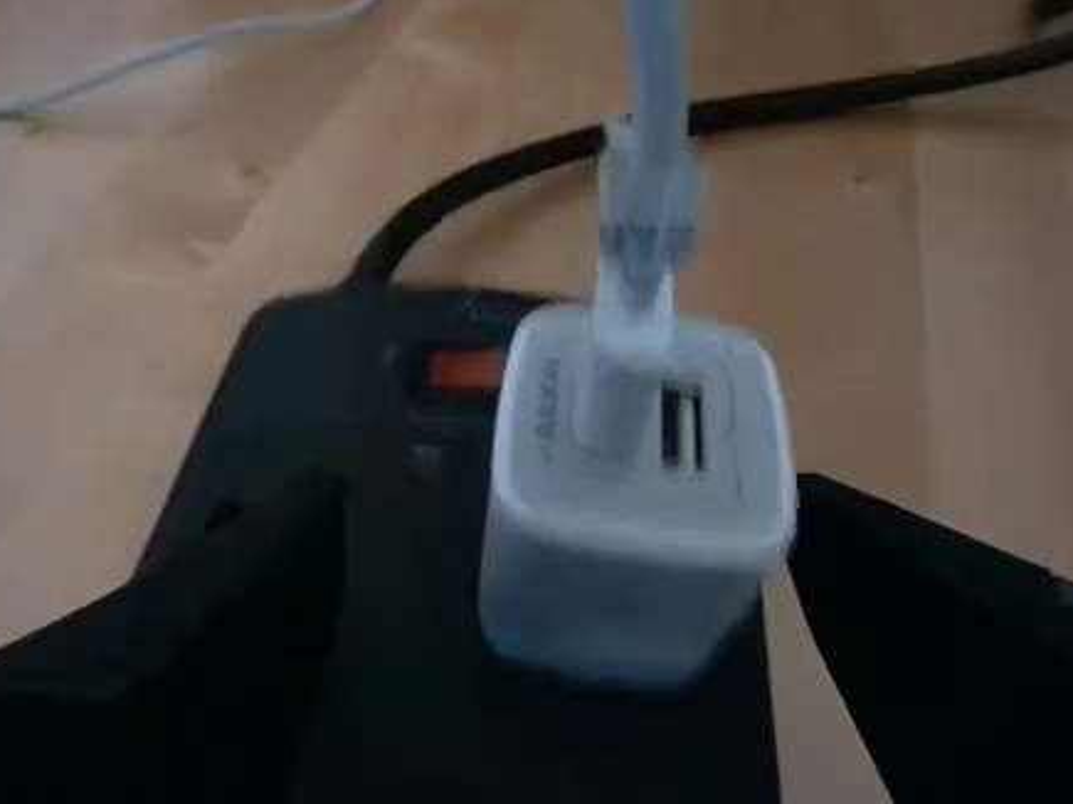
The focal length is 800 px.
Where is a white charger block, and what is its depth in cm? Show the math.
Pixel: (632, 553)
Opposite edges: (491, 484), (793, 517)
Apparent size = √((793 - 491)² + (517 - 484)²) = 304 px
True size ≈ 3.1 cm
Distance from the camera = focal length · true size / apparent size = 800 · 3.1 / 304 = 8.2 cm
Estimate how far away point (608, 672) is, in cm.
10.3
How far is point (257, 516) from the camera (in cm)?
8.9
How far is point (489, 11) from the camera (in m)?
0.294
